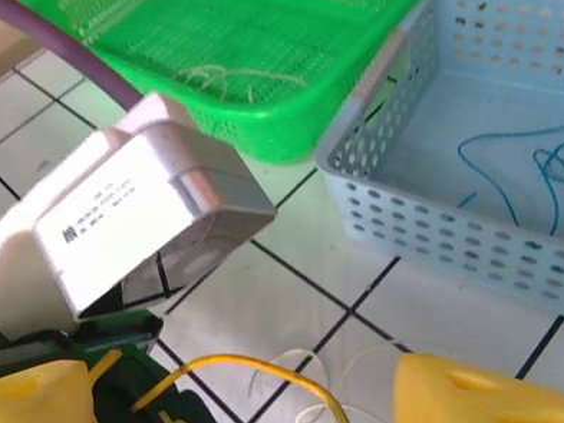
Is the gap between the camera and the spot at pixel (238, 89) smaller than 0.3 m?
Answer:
no
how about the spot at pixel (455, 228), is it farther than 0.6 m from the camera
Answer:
no
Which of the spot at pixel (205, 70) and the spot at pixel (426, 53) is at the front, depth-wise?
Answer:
the spot at pixel (426, 53)
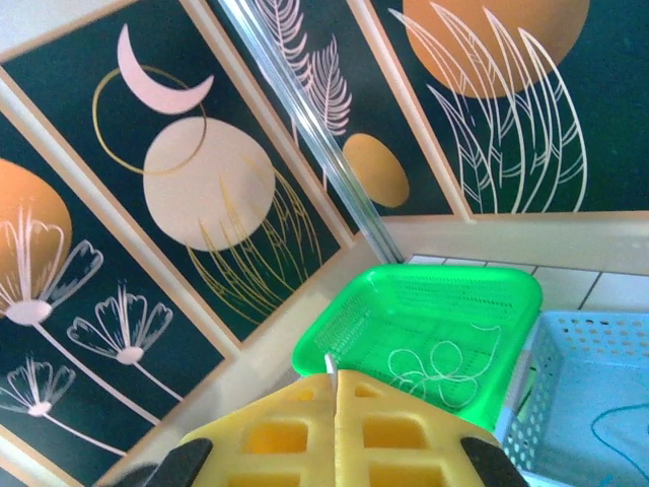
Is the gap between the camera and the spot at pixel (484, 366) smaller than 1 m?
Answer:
yes
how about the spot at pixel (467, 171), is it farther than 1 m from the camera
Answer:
no
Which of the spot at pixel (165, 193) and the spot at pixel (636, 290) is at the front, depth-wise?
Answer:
the spot at pixel (636, 290)
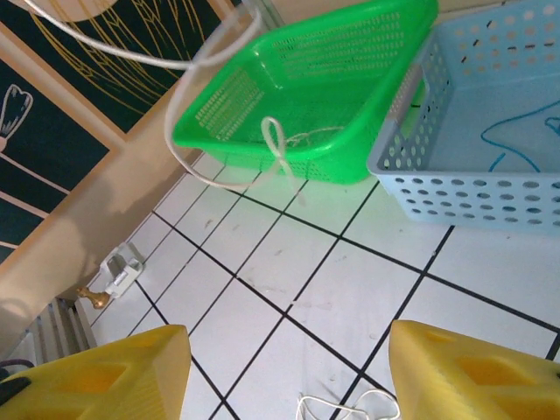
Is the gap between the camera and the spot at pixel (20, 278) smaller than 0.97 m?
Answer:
yes
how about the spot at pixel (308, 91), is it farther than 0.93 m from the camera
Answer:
no
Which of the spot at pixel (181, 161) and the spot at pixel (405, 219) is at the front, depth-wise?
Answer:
the spot at pixel (405, 219)
